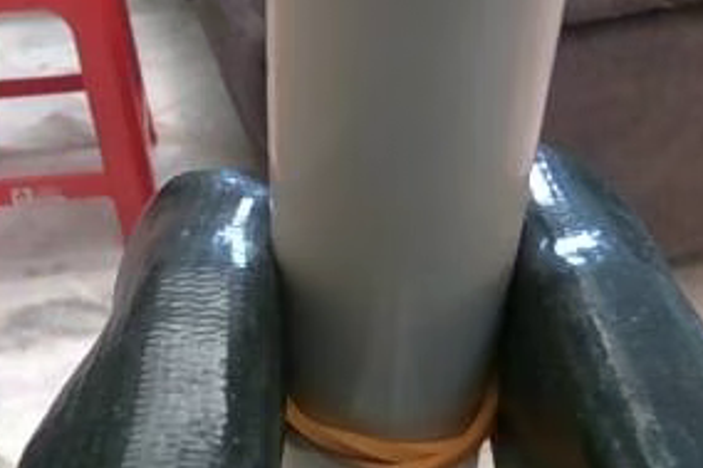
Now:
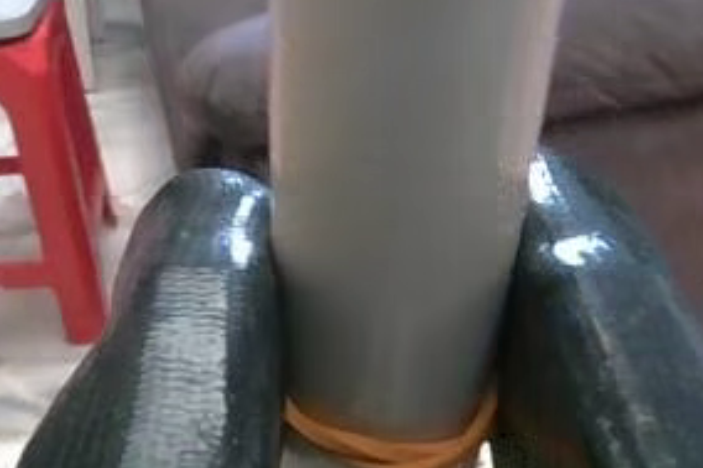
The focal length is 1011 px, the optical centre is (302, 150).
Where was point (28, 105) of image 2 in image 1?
[90, 20]
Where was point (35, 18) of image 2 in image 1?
out of view
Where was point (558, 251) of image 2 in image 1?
on the gripper
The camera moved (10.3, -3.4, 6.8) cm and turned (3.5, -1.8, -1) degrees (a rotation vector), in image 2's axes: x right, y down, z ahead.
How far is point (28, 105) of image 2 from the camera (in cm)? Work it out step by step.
Same point in image 1: (90, 20)
Lens distortion: small
With the camera's turn undone = (90, 20) rotated by (-3.5, 1.8, 1) degrees = (126, 80)
Shift in x = 126 - 28 = 98 px
Pixels from centre = 126 - 302 = -176 px
Depth = (focal length * move right - pixels from centre * move ahead) / shift = (1011 * 10.3 - (-176) * 6.8) / 98 = (10413.3 - (-1196.8)) / 98 = 11610.1 / 98 = 118.5 cm
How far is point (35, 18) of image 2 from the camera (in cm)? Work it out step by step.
Same point in image 1: out of view, so can't triangulate
Estimated depth: about 119.6 cm
